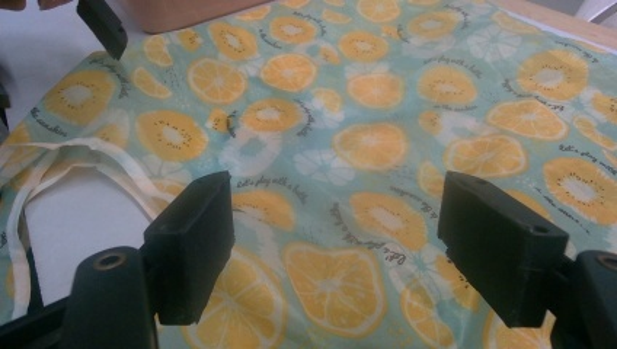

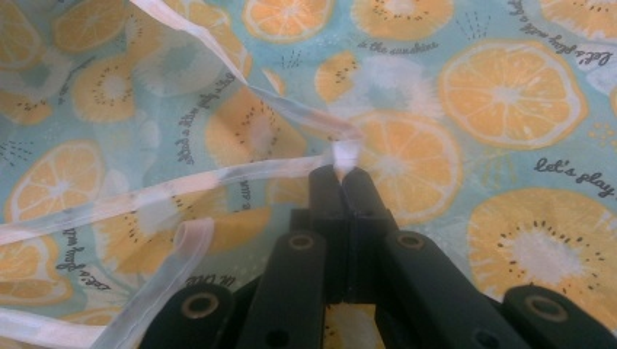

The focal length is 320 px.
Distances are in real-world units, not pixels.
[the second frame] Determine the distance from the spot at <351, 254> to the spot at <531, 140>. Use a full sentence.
A straight line from the spot at <351, 254> to the spot at <531, 140> would be 8.1 cm long.
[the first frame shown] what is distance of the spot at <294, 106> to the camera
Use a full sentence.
Looking through the camera, the spot at <294, 106> is about 25.2 cm away.
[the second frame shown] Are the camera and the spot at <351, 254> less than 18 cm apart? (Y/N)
Y.
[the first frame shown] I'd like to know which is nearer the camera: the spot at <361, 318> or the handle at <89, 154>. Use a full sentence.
Of the spot at <361, 318> and the handle at <89, 154>, the shallower in depth is the spot at <361, 318>.
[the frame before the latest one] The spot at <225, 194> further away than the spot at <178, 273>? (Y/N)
Y.
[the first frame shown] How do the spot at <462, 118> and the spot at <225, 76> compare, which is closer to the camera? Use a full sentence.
Comparing the spot at <462, 118> and the spot at <225, 76>, the smaller distance from the camera belongs to the spot at <462, 118>.
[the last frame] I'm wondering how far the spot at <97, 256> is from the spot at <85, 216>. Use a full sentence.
distance from the spot at <85, 216> to the spot at <97, 256> is roughly 2.0 cm
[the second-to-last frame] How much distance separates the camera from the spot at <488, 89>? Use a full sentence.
Relative to the camera, the spot at <488, 89> sits at a depth of 25.1 cm.
